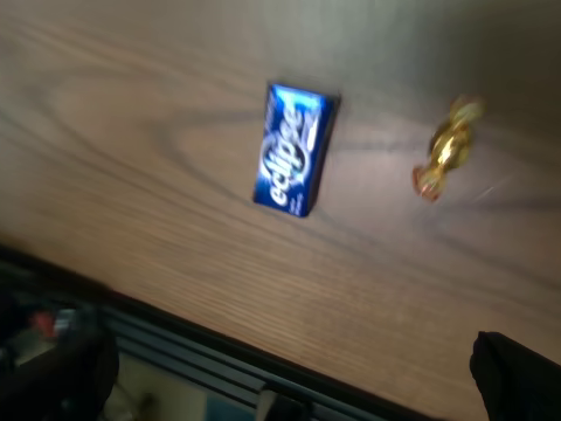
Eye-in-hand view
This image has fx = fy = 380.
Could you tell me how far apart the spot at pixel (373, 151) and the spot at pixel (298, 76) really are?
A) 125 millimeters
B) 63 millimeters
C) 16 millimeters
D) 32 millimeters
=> B
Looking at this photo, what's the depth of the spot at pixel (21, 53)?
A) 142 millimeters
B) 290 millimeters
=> B
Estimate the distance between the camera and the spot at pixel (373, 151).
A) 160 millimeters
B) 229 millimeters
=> B
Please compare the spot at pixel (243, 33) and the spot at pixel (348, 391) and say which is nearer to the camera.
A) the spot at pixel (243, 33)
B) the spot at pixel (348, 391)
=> A
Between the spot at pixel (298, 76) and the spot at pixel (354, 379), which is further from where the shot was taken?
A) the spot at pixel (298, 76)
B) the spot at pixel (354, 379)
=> B
